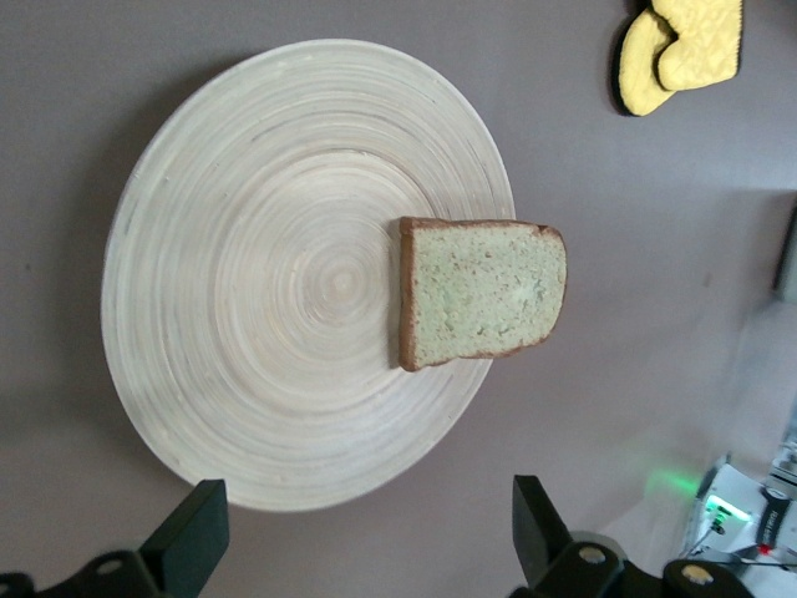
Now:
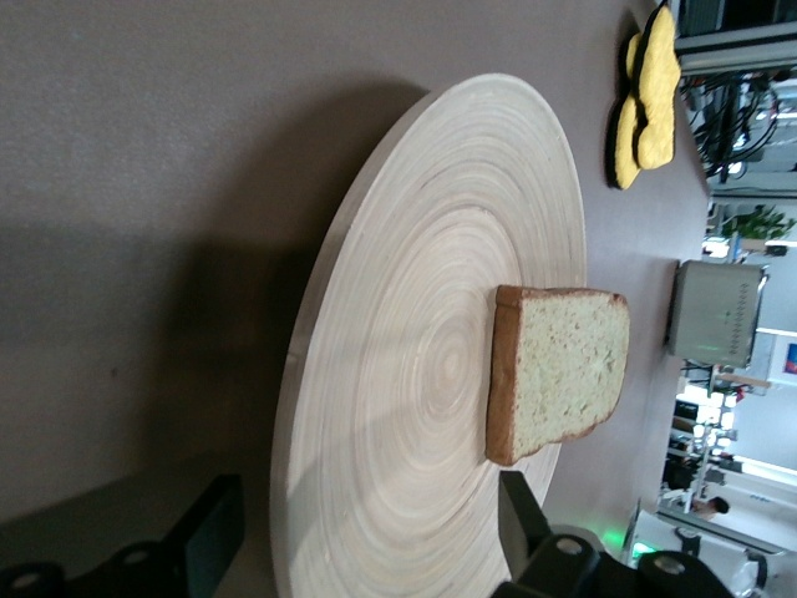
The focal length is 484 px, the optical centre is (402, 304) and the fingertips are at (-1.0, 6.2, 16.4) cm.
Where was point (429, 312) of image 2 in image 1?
[303, 237]
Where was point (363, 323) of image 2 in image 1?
[206, 243]
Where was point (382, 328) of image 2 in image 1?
[240, 247]
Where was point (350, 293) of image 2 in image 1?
[171, 221]
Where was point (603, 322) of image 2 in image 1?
[525, 252]
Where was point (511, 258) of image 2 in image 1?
[414, 193]
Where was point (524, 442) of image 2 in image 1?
[429, 354]
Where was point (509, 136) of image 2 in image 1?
[366, 87]
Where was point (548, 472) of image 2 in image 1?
[473, 385]
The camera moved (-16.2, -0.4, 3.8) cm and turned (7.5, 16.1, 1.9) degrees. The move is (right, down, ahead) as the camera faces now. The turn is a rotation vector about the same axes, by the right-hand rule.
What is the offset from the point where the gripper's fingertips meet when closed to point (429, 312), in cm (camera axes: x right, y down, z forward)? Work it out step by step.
Same point in image 1: (303, 237)
Lens distortion: small
With the camera's turn undone = (303, 237) rotated by (-7.5, -16.1, -1.9) degrees = (149, 304)
Shift in x = 149 - 429 = -280 px
Pixels from centre = 149 - 402 = -253 px
Depth = (focal length * move right - pixels from centre * move ahead) / shift = (484 * (-16.2) - (-253) * 3.8) / (-280) = (-7840.8 - (-961.4)) / (-280) = -6879.4 / (-280) = 24.6 cm
Right of the camera = (x - centre x) * depth / focal length = (429 - 402) * 24.6 / 484 = 1.4 cm
Down from the camera = (y - centre y) * depth / focal length = (312 - 304) * 24.6 / 484 = 0.4 cm
From the fingertips = (right, down, depth) - fingertips = (1.4, 0.4, 24.6) - (-1.0, 6.2, 16.4) = (2.4, -5.8, 8.2) cm
Would the fingertips close on that exact spot? no
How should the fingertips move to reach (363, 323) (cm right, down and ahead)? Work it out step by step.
Same point in image 1: (206, 243)
Lens distortion: small
With the camera's turn undone = (206, 243) rotated by (-7.5, -16.1, -1.9) degrees = (23, 312)
Shift in x = 23 - 363 = -340 px
Pixels from centre = 23 - 402 = -379 px
Depth = (focal length * move right - pixels from centre * move ahead) / shift = (484 * (-16.2) - (-379) * 3.8) / (-340) = (-7840.8 - (-1440.2)) / (-340) = -6400.6 / (-340) = 18.8 cm
Right of the camera = (x - centre x) * depth / focal length = (363 - 402) * 18.8 / 484 = -1.5 cm
Down from the camera = (y - centre y) * depth / focal length = (323 - 304) * 18.8 / 484 = 0.7 cm
From the fingertips = (right, down, depth) - fingertips = (-1.5, 0.7, 18.8) - (-1.0, 6.2, 16.4) = (-0.5, -5.5, 2.4) cm
Would the fingertips close on that exact spot? no
